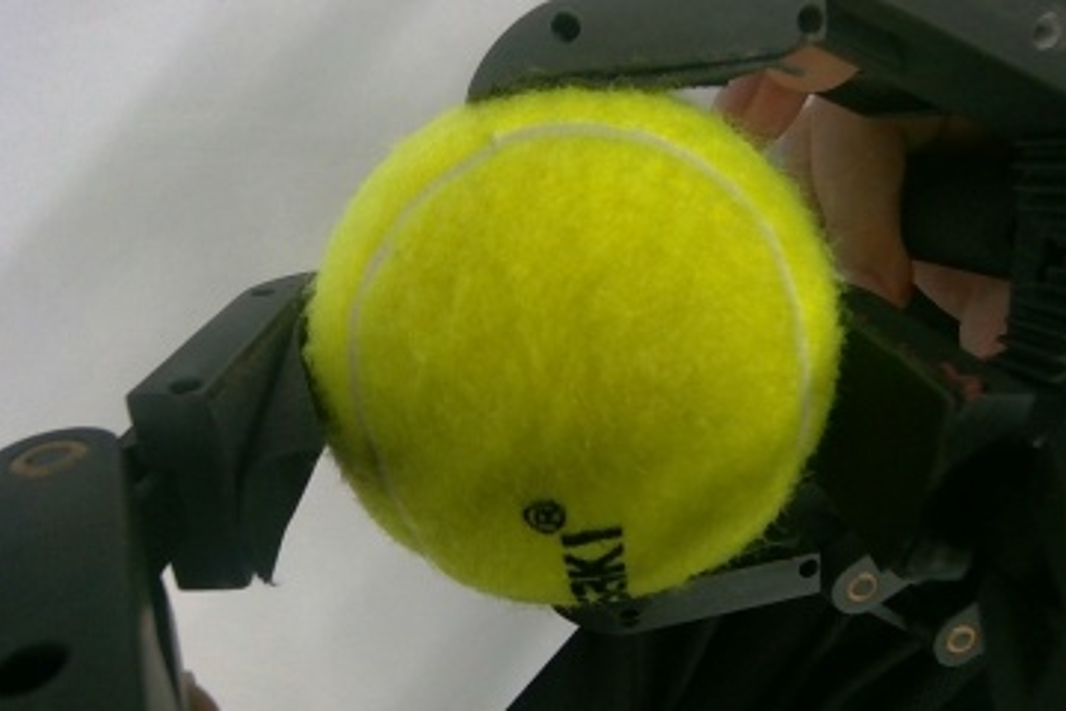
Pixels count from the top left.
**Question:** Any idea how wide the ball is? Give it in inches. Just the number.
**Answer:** 2.7

